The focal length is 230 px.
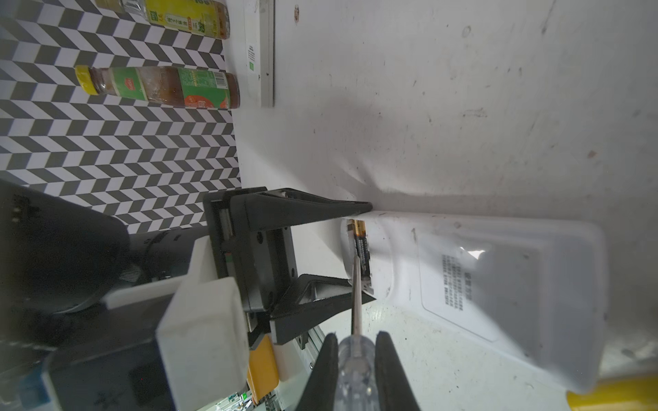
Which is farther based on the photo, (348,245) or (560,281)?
(348,245)

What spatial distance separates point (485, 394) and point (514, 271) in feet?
0.273

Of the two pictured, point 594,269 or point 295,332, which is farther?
point 295,332

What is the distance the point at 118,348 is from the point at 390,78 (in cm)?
15.5

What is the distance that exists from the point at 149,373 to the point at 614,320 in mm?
151

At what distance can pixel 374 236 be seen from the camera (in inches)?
5.97

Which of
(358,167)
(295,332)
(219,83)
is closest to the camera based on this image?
(295,332)

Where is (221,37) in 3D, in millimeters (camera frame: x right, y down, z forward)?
(-227, -290, 397)

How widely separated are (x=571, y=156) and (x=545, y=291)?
0.044m

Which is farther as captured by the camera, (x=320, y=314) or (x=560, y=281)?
(x=320, y=314)

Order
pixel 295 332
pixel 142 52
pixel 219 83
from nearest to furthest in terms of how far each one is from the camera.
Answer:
pixel 295 332
pixel 219 83
pixel 142 52

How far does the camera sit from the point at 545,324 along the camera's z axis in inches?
3.26

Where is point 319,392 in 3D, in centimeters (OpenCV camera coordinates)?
(-0.9, 4.6, 6.3)

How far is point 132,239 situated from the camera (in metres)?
0.160

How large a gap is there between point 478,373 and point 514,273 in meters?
0.074

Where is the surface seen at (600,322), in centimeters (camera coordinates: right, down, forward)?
(7.9, 3.2, 7.2)

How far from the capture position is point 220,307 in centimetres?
7.5

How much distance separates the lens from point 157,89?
1.160ft

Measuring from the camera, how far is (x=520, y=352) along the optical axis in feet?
0.301

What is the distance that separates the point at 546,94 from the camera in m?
0.078

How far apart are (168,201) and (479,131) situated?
0.695m

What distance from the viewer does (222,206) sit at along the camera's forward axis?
0.452ft

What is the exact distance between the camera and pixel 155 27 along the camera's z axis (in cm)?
44.2
